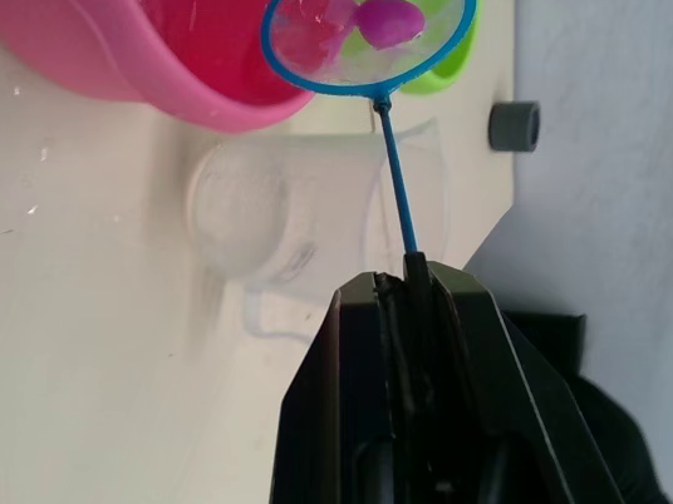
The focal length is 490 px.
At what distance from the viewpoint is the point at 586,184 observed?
78.4 centimetres

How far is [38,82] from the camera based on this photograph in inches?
7.47

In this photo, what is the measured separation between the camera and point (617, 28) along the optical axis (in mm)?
660

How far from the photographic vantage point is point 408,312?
0.08m

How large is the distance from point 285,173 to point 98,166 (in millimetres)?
80

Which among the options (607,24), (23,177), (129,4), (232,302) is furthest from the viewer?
(607,24)

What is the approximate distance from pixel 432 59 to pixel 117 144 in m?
0.14

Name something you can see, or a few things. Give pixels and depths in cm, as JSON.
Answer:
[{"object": "pink fish", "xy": [388, 19], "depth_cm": 16.8}]

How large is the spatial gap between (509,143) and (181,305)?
55.5 cm

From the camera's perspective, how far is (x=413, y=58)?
0.543 feet

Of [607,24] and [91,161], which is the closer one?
[91,161]

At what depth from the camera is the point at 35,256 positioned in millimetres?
199

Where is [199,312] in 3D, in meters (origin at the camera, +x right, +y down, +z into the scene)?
(-0.075, 0.033, 0.270)

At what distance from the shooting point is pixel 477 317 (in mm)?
67

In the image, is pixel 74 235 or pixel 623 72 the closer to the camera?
pixel 74 235

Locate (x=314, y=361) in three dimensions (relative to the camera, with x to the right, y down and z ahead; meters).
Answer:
(-0.003, 0.015, 0.066)

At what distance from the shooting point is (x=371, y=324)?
69mm

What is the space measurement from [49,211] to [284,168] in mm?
98
